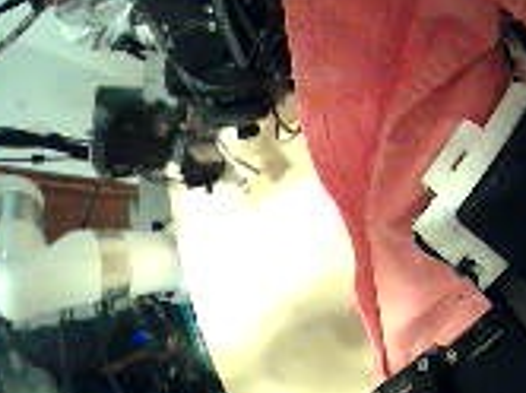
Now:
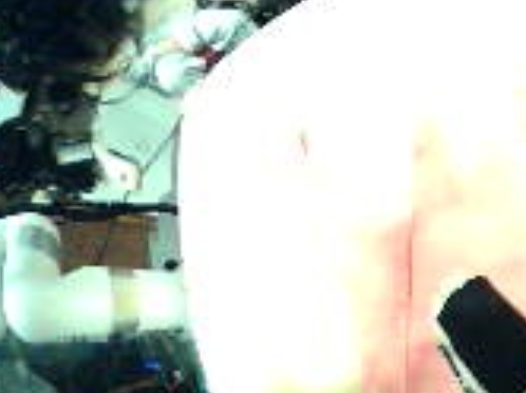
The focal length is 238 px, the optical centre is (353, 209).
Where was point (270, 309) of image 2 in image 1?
[270, 253]
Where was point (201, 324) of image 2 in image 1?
[193, 275]
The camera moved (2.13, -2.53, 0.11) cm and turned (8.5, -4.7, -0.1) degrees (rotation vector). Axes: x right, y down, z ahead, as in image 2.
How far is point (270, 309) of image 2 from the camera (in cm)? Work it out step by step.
Match in image 1: (270, 253)
Lens distortion: too large to triangulate
Depth by eye ≈ 24.3 cm
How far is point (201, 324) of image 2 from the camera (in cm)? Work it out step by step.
Match in image 1: (193, 275)
Lens distortion: too large to triangulate
Depth by eye ≈ 28.4 cm
